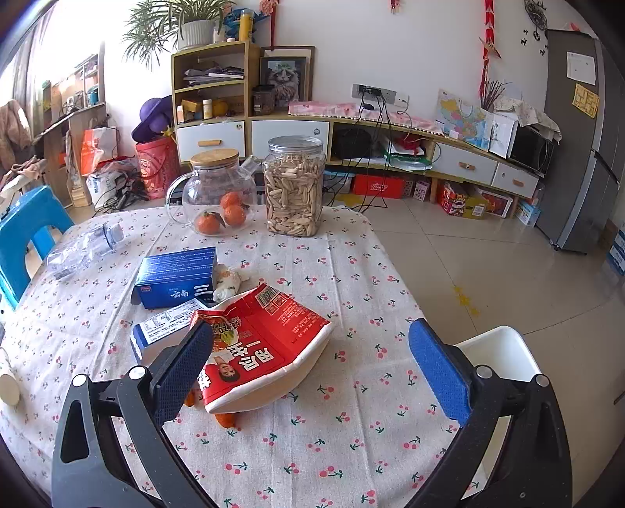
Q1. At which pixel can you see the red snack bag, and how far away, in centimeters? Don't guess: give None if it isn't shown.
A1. (262,344), 20.0 cm

